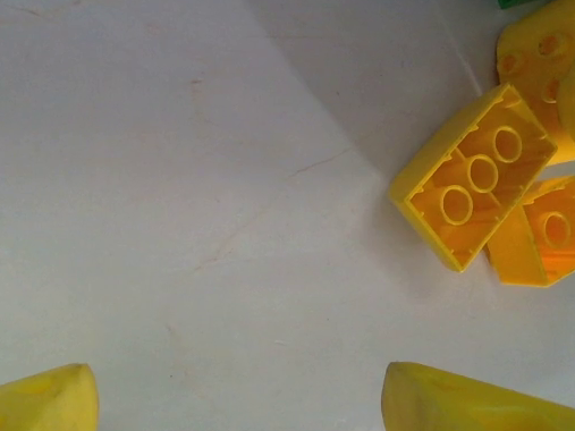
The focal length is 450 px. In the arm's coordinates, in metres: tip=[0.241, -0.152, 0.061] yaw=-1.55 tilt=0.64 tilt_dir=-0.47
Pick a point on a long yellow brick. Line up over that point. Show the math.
Long yellow brick: at (475, 176)
Going straight down, the gripper lands at: (190, 350)
Error right in the picture ≈ 0.094 m
Error up in the picture ≈ 0.055 m
Picture right, in the arm's axes = (cos(yaw), sin(yaw)) = (cos(-1.55), sin(-1.55)) = (0.021, -1.000)
Picture up, in the arm's axes = (-sin(yaw), cos(yaw)) = (1.000, 0.021)
Move = error right × picture right + error up × picture up = 0.094 × (0.021, -1.000) + 0.055 × (1.000, 0.021) = (0.057, -0.093) m
Target = tip + move = (0.241, -0.152) + (0.057, -0.093) = (0.298, -0.245) m
Distance to move = √(0.057² + (-0.093)²) = 0.109 m
Lined up already (within 0.02 m)? 0.109 ≥ 0.02, so no
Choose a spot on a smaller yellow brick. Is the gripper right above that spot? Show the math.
Smaller yellow brick: at (549, 234)
Going straight down, the gripper lands at: (190, 350)
Error right in the picture ≈ 0.127 m
Error up in the picture ≈ 0.035 m
Picture right, in the arm's axes = (cos(yaw), sin(yaw)) = (cos(-1.55), sin(-1.55)) = (0.021, -1.000)
Picture up, in the arm's axes = (-sin(yaw), cos(yaw)) = (1.000, 0.021)
Move = error right × picture right + error up × picture up = 0.127 × (0.021, -1.000) + 0.035 × (1.000, 0.021) = (0.038, -0.126) m
Target = tip + move = (0.241, -0.152) + (0.038, -0.126) = (0.279, -0.278) m
Distance to move = √(0.038² + (-0.126)²) = 0.132 m
Lined up (within 0.02 m)? 0.132 ≥ 0.02, so no
